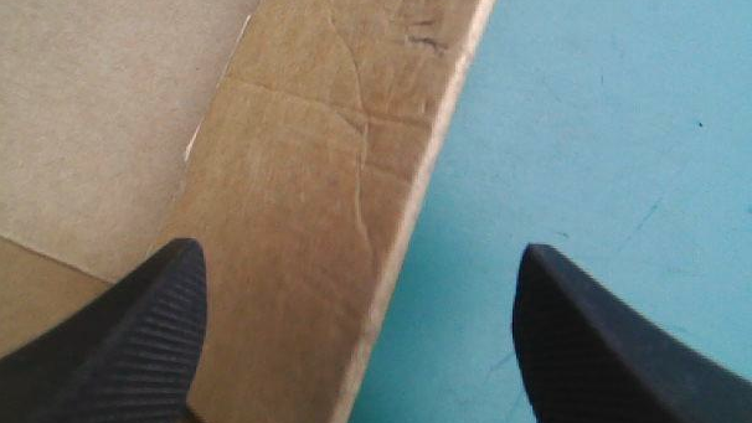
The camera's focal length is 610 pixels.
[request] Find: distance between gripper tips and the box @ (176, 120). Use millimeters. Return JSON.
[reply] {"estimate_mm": 151}
